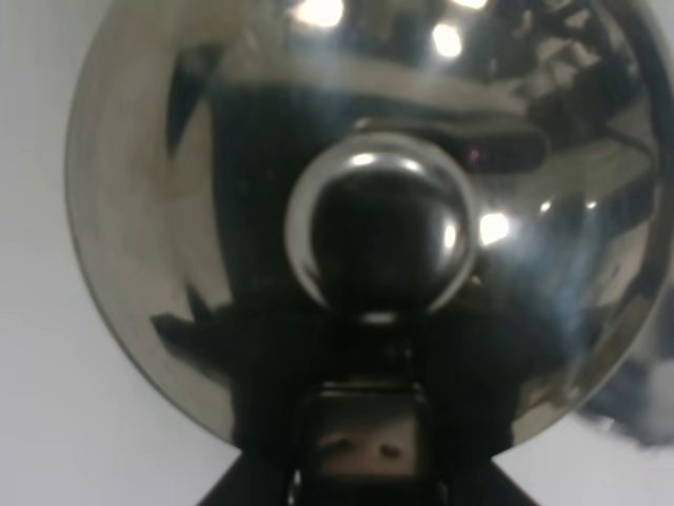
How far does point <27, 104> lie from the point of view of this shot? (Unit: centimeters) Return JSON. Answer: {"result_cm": 28.4}
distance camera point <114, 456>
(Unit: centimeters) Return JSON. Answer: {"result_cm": 33.0}
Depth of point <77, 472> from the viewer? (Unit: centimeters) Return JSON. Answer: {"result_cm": 31.6}
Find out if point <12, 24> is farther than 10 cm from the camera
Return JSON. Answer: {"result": true}
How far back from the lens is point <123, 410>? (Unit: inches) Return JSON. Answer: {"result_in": 13.0}
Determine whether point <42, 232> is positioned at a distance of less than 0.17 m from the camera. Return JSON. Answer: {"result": false}
